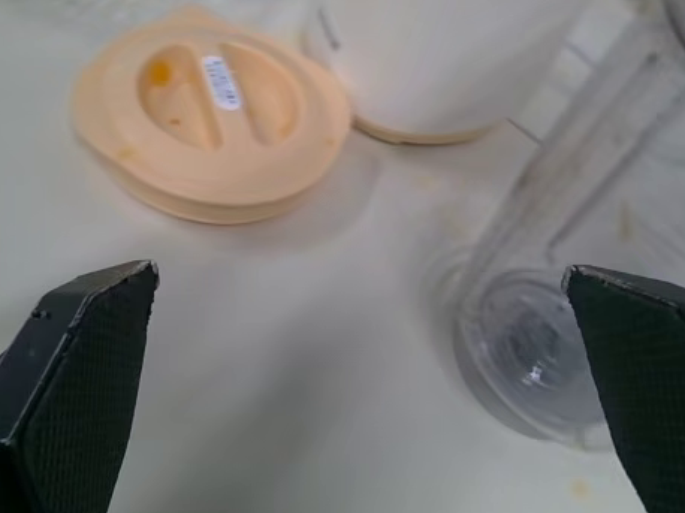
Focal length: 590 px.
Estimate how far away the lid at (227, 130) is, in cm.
28.0
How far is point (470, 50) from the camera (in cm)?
27.8
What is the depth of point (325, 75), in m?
0.31
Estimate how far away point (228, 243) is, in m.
0.26
